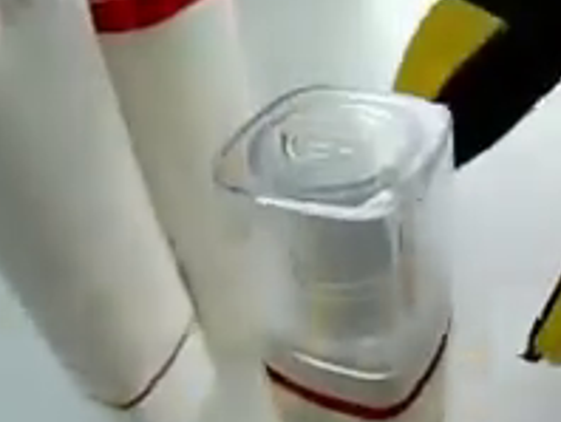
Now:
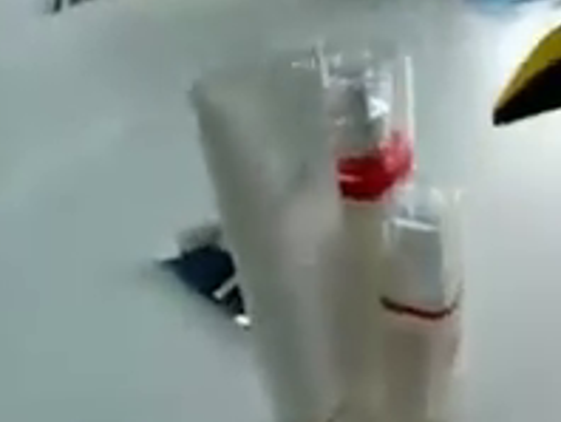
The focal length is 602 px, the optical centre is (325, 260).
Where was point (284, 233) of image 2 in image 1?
out of view
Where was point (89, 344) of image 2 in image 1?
out of view
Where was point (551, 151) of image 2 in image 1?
hidden
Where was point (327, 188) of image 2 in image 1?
[51, 5]
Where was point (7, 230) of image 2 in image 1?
out of view
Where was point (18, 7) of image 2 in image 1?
out of view
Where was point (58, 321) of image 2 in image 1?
out of view
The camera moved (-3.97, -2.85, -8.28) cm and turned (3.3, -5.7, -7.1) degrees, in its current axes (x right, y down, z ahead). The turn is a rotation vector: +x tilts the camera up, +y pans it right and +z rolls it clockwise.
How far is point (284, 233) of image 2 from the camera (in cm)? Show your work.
Same point in image 1: out of view, so can't triangulate
Estimated depth ~ 18.0 cm
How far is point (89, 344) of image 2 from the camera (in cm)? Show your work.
Same point in image 1: out of view, so can't triangulate
Estimated depth ~ 33.8 cm
